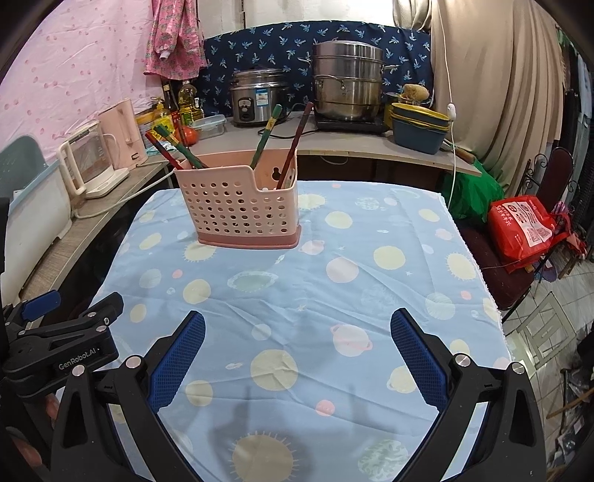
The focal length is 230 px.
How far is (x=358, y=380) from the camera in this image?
0.693ft

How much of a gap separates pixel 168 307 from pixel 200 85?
1.242m

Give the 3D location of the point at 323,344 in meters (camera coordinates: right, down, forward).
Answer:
(0.028, 0.109, 0.247)

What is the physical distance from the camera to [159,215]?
467 millimetres

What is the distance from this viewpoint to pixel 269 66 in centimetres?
87.1

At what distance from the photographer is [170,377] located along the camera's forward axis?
6.6 centimetres

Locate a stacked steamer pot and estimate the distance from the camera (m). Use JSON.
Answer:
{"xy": [346, 81], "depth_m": 0.621}

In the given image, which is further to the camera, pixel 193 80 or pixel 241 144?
pixel 193 80

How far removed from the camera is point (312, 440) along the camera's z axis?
167mm

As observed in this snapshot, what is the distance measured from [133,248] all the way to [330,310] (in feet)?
1.335

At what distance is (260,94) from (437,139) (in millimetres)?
679

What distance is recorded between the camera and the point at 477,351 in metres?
0.209

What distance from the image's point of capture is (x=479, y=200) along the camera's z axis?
69.8cm

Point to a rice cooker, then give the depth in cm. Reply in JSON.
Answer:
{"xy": [258, 95], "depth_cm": 75.5}

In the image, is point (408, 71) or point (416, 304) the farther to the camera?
point (408, 71)

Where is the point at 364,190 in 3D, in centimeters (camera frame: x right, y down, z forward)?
(14.8, -13.4, 49.4)

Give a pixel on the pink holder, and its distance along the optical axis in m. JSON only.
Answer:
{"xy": [238, 205], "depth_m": 0.321}

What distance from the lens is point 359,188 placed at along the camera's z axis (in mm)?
501

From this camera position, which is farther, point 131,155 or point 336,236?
point 131,155
